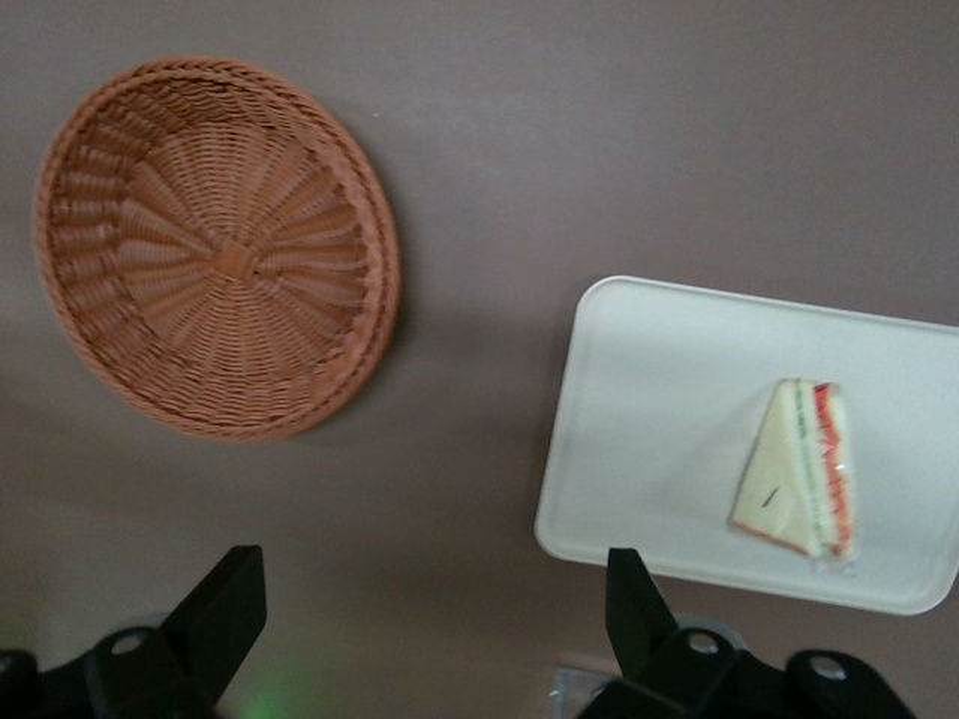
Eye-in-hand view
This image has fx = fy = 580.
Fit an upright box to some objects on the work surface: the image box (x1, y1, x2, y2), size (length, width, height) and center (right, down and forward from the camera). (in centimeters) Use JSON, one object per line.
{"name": "brown wicker basket", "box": [34, 57, 400, 442], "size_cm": [28.3, 27.9, 5.9], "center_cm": [-20.3, -8.0, 47.5]}

